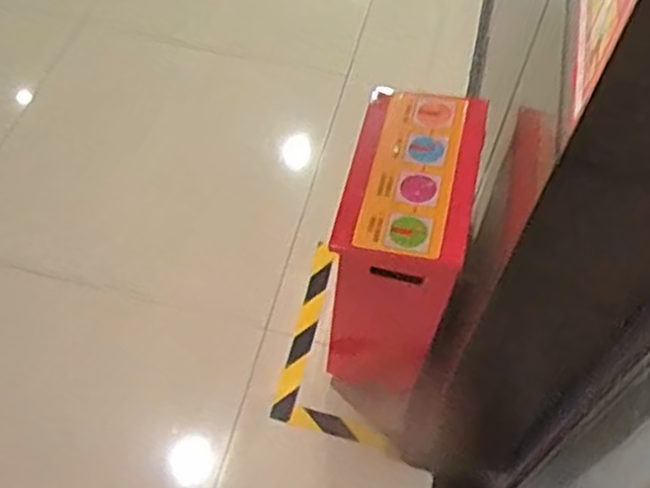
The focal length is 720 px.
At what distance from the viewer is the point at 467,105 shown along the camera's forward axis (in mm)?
1125

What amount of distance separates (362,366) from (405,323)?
11.7cm

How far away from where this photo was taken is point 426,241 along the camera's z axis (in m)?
1.019

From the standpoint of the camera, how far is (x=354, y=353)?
1385 millimetres

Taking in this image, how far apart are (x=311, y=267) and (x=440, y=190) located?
0.521 m

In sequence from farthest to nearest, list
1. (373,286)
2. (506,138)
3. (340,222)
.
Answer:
(373,286) → (506,138) → (340,222)

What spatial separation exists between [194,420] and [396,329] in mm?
432

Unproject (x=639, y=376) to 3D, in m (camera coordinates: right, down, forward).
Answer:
(0.359, 0.152, 0.845)

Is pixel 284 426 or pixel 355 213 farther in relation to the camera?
pixel 284 426

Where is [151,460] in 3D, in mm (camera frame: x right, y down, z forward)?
(-344, 430, 1425)

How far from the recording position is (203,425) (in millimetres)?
1387

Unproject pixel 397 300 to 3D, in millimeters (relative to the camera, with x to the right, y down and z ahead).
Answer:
(137, 107, 1370)

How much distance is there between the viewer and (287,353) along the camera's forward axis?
1.434 meters

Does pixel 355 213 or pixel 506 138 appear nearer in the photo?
pixel 355 213

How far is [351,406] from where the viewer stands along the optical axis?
4.620 feet

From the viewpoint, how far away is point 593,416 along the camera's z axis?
3.136ft

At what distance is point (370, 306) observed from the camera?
136.9 centimetres

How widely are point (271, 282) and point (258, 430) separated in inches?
11.82

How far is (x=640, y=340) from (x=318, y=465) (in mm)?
735

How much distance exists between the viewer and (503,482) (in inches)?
50.75

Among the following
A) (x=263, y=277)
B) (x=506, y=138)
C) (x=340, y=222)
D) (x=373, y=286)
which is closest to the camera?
(x=340, y=222)

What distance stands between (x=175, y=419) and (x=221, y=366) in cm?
13.9
